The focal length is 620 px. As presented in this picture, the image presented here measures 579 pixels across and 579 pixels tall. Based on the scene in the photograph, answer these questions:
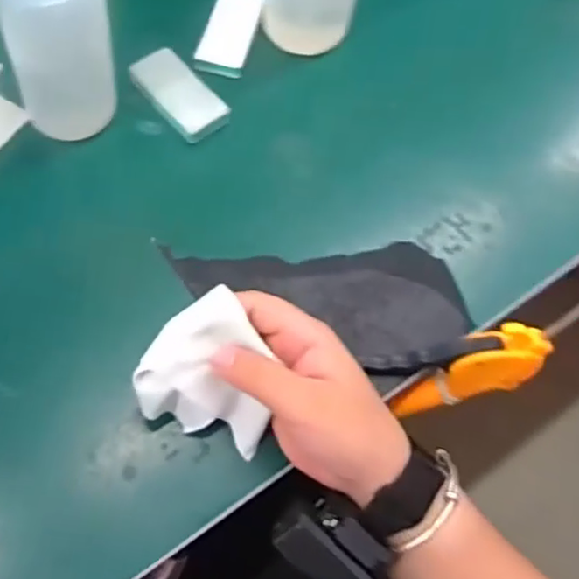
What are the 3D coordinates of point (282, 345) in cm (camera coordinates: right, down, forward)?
(-0.8, 3.1, 37.4)

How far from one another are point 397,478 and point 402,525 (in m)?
0.03

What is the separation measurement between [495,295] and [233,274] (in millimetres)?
186

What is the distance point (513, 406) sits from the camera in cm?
131.2

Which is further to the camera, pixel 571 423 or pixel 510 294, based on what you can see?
pixel 571 423

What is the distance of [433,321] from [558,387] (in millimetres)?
933

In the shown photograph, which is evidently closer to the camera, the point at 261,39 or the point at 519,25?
the point at 261,39

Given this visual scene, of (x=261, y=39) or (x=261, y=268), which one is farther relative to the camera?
(x=261, y=39)

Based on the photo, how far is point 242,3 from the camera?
0.54 metres

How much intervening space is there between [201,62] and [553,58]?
0.33 metres

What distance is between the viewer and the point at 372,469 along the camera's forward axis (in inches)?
14.21

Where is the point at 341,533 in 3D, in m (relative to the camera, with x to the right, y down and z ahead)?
(0.023, 0.132, 0.365)

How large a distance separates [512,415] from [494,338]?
941 millimetres

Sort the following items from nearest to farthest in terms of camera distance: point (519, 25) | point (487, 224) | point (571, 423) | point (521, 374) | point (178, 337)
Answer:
point (178, 337) → point (521, 374) → point (487, 224) → point (519, 25) → point (571, 423)

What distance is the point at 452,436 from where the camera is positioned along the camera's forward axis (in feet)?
4.28

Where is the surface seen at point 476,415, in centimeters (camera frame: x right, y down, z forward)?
(33.9, 23.5, 131.6)

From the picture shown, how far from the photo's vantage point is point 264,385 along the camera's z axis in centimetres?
35.4

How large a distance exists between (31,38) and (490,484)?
47.22 inches

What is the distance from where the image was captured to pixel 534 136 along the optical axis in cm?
58.9

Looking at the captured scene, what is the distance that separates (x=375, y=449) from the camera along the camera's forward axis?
360mm

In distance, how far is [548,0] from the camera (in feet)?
2.08

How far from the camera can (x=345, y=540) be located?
1.195 feet

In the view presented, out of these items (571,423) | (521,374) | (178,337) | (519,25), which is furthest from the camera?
(571,423)
